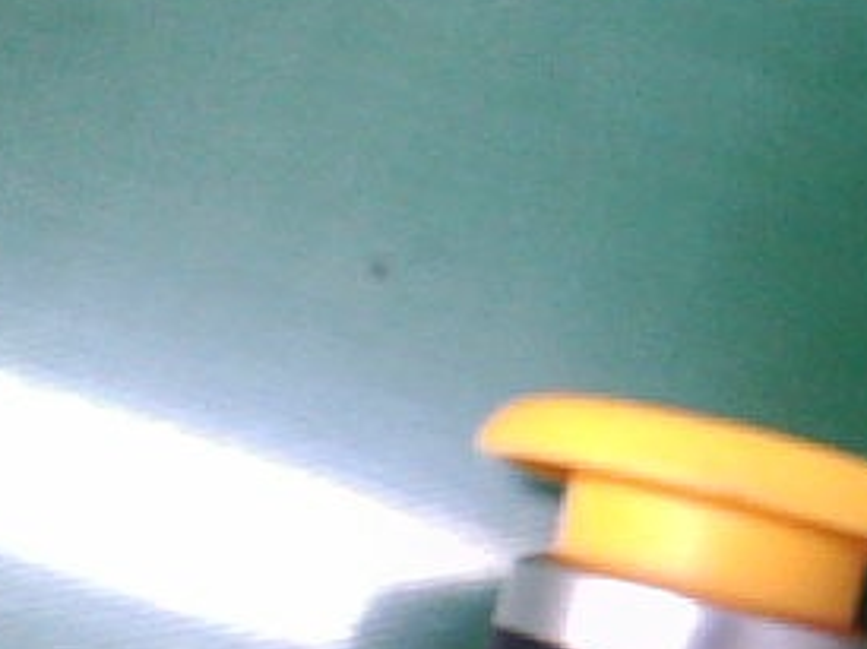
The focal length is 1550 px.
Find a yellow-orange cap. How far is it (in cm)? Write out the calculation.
Position in the image: (719, 511)
Edge pixels: (703, 600), (750, 425)
Size in pixels = √((750 - 703)² + (600 - 425)²) = 181 px
Physical size ≈ 1.3 cm
Depth = focal length × physical size / size in pixels = 1550 × 1.3 / 181 = 11.1 cm
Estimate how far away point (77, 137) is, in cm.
14.6
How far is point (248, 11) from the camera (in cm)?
14.7
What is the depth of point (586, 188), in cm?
14.5
